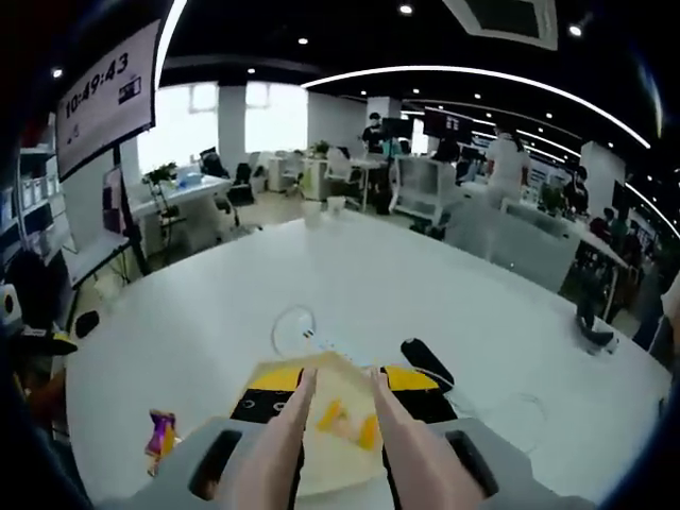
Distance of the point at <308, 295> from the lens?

48.0 centimetres

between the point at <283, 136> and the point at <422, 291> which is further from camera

the point at <283, 136>

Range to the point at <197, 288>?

47.0 centimetres

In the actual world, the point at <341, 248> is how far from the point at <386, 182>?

351.2 centimetres

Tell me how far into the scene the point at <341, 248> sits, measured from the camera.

68.7 centimetres

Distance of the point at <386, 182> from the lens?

380.9 centimetres

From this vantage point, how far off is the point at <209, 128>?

330.8 centimetres

